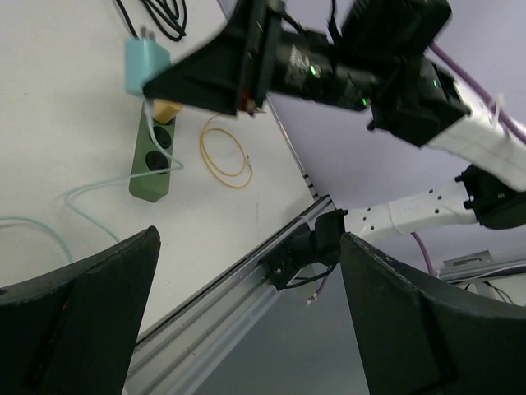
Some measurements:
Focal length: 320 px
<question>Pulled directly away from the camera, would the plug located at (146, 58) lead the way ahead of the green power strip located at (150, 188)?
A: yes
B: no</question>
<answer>B</answer>
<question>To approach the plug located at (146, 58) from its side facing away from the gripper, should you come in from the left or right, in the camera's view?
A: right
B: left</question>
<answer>B</answer>
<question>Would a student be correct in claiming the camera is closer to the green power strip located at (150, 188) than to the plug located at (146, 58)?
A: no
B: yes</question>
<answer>A</answer>
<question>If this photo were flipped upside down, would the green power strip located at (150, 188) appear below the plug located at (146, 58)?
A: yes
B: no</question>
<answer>B</answer>
